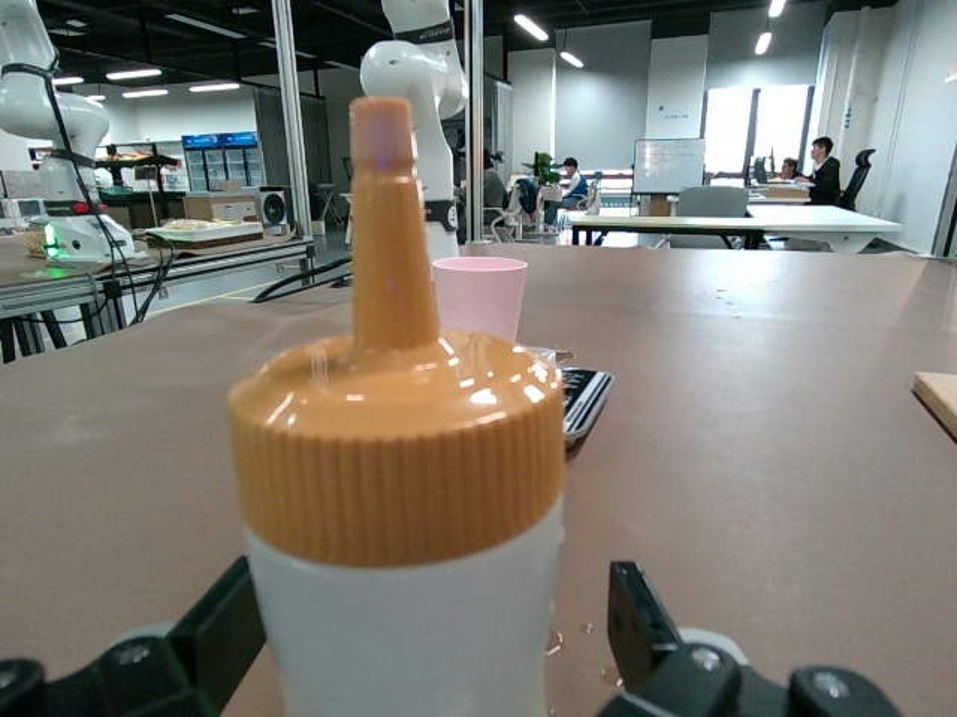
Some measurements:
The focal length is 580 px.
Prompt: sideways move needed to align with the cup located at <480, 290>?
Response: Right by 12 millimeters.

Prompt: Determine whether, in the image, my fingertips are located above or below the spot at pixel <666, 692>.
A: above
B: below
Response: A

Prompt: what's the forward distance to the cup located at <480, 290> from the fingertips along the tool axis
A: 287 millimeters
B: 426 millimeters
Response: A

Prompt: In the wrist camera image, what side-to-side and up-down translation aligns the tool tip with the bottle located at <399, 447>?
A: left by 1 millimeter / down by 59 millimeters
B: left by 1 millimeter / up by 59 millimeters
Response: B

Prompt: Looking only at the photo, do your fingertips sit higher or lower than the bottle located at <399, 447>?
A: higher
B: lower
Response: B

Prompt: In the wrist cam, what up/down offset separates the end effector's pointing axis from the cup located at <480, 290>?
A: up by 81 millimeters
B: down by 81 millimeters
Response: A

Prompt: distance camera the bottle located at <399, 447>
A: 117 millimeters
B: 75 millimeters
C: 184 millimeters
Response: B

